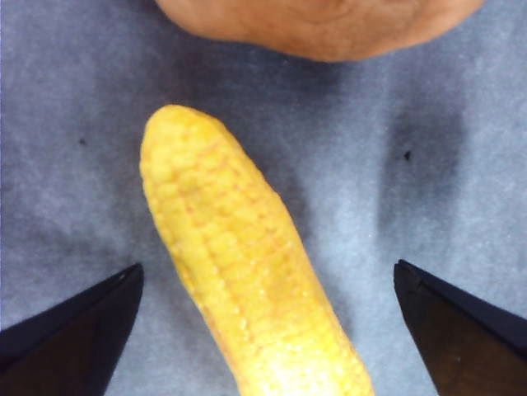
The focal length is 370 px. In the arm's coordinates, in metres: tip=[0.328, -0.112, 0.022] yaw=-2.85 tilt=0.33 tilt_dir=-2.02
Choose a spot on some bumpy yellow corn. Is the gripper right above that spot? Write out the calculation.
Bumpy yellow corn: pixel (226, 227)
Going straight down, the gripper lands at: (269, 274)
Error right in the image ≈ -0.017 m
Error up in the image ≈ 0.022 m
Image right, in the arm's axes = (cos(yaw), sin(yaw)) = (cos(-2.85), sin(-2.85)) = (-0.958, -0.287)
Image up, in the arm's axes = (-sin(yaw), cos(yaw)) = (0.287, -0.958)
Move = error right · image right + error up · image up = -0.017 · (-0.958, -0.287) + 0.022 · (0.287, -0.958) = (0.023, -0.016) m
Target = tip + move = (0.328, -0.112) + (0.023, -0.016) = (0.351, -0.128) m
Distance to move = √(0.023² + (-0.016)²) = 0.028 m
Lined up (within 0.02 m)? 0.028 ≥ 0.02, so no
